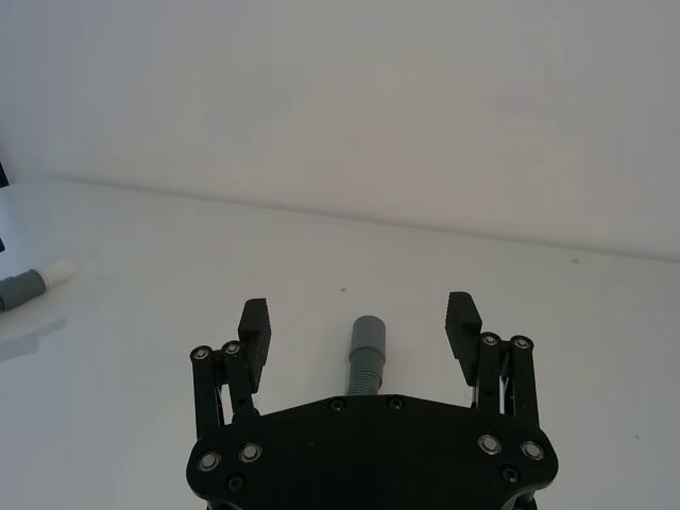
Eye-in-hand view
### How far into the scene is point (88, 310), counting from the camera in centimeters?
About 37.9 cm from the camera.

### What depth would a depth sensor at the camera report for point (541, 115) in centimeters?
Looks like 43.2 cm.

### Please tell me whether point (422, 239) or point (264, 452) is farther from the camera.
I think point (422, 239).

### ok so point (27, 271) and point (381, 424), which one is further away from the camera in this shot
Point (27, 271) is more distant.

